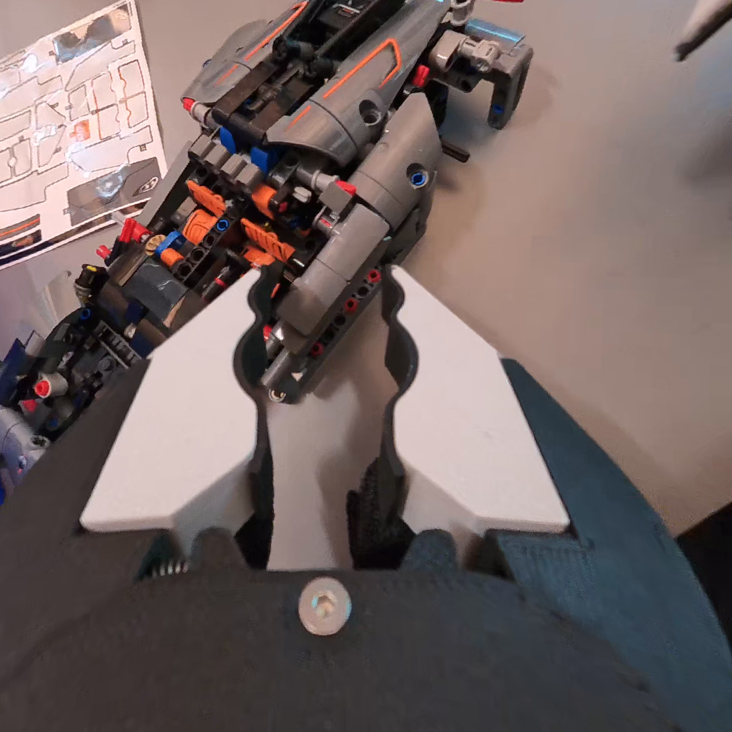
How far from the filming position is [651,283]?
175 millimetres

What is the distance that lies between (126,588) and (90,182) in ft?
0.792

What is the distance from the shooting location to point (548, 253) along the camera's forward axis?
7.12 inches

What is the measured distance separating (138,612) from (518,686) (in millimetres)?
42

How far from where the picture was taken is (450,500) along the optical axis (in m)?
0.069

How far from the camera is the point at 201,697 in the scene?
46mm

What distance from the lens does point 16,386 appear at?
153 mm

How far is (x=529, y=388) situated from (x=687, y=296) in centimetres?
12.7

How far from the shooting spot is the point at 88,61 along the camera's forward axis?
0.227 metres

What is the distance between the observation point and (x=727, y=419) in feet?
0.544

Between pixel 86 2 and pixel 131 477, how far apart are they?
1.133 feet

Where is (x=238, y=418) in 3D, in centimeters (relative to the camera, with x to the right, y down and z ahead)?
(-2.4, 0.9, 7.8)

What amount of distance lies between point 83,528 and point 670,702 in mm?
75

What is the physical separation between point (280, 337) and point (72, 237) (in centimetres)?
15.6

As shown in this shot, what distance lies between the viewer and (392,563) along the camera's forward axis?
6.71 inches

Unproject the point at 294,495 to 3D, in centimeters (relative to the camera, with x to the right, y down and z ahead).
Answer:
(-3.1, 5.1, 17.8)

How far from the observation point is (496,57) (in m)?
0.156

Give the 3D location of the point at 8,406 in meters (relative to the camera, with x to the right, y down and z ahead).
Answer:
(-0.141, 0.015, 0.155)
